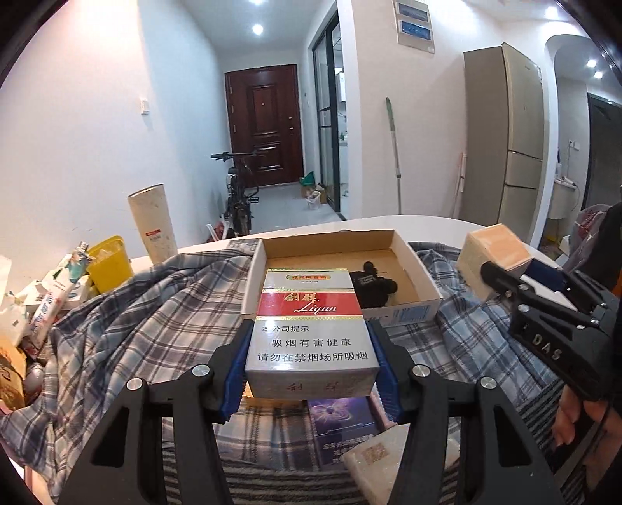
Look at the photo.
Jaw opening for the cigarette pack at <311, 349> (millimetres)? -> It's about 53 mm across.
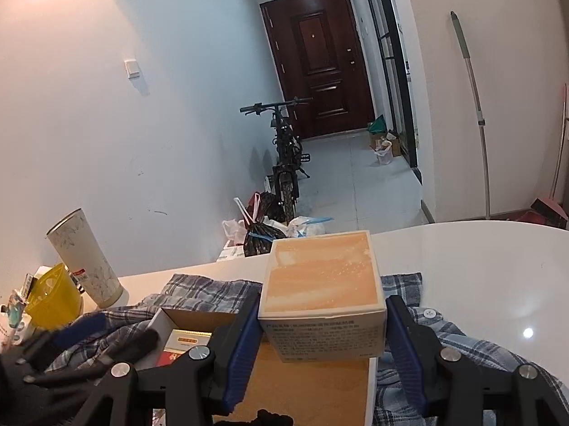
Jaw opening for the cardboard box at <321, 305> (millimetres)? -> It's about 49 mm across.
